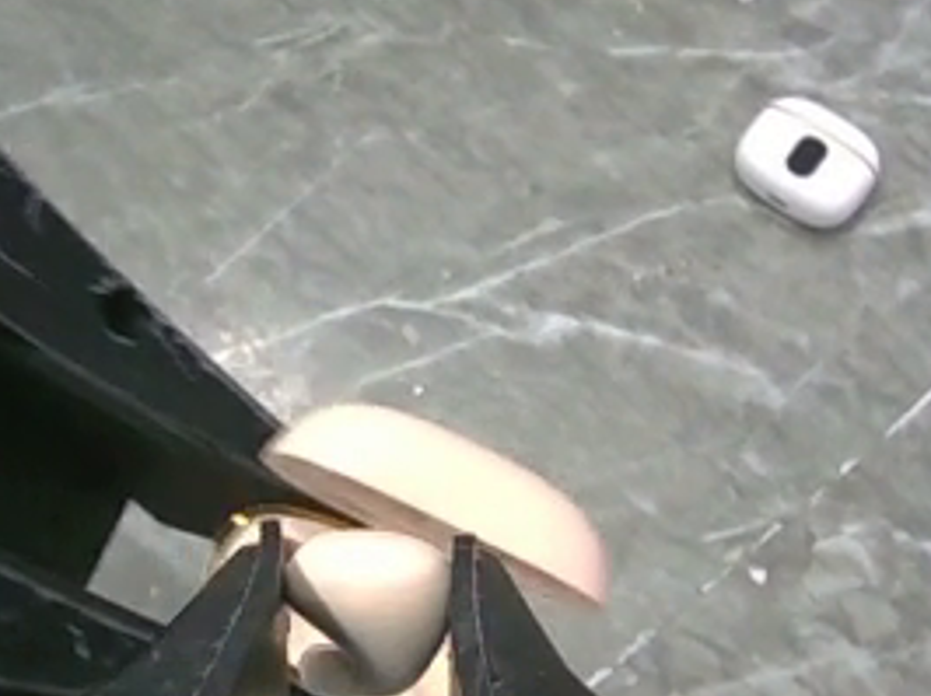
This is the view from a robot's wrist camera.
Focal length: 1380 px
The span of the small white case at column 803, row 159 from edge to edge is 53 mm.
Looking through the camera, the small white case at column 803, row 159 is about 544 mm away.
